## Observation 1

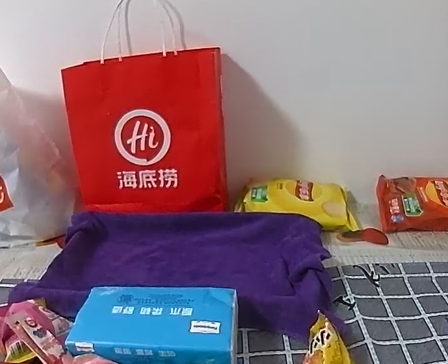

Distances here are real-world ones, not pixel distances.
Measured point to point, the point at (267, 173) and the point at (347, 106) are 182 millimetres apart.
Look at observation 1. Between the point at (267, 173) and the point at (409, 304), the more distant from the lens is the point at (267, 173).
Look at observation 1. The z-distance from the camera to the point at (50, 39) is 618 millimetres.
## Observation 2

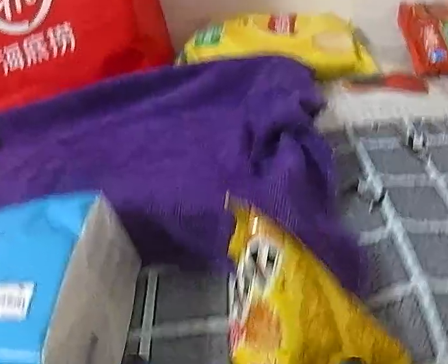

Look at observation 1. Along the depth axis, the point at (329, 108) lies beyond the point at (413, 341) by 286 millimetres.
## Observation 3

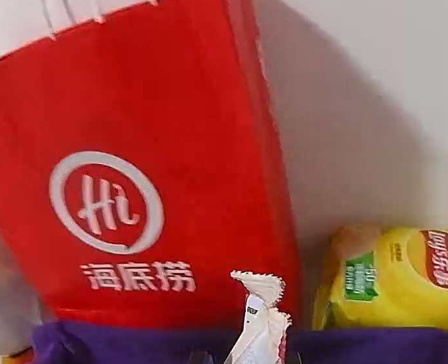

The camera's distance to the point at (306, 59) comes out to 297 millimetres.
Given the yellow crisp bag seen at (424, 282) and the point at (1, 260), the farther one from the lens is the point at (1, 260).
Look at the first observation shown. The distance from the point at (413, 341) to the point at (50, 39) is 697 millimetres.
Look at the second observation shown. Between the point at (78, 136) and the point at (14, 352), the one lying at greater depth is the point at (78, 136).
